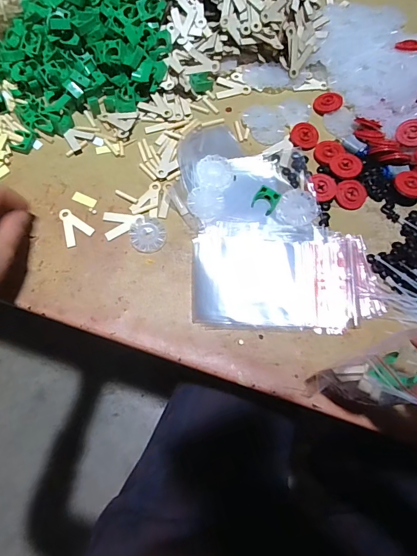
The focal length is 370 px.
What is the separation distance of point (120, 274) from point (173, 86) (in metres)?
0.238

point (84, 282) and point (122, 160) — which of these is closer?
point (84, 282)

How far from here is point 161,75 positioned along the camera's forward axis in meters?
0.419

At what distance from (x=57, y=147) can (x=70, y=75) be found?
0.087 metres

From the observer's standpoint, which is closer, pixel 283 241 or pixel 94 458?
pixel 283 241

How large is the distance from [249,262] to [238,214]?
0.054 m

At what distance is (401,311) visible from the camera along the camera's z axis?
383 millimetres

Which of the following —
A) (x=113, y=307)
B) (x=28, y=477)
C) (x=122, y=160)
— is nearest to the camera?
(x=113, y=307)

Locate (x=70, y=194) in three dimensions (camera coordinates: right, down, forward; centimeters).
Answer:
(-15.6, -9.5, 39.3)

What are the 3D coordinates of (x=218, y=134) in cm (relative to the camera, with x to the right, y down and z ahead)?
(1.1, -17.3, 42.3)

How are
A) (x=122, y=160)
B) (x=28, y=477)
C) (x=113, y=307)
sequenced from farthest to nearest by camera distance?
1. (x=28, y=477)
2. (x=122, y=160)
3. (x=113, y=307)

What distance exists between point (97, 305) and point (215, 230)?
141 millimetres

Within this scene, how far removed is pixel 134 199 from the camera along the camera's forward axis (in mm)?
394

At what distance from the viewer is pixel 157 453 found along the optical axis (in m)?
0.440

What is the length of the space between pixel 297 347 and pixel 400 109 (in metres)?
0.304

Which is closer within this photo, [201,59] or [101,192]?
[101,192]

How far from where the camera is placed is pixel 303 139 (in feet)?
1.402

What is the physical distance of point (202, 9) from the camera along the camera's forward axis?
42.8 centimetres

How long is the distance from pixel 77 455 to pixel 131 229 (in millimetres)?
819

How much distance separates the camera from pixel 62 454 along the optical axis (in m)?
0.977

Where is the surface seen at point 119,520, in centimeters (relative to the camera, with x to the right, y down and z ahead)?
(-9.8, 25.2, 42.4)

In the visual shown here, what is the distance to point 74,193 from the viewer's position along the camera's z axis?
0.393 meters

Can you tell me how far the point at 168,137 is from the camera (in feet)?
1.374
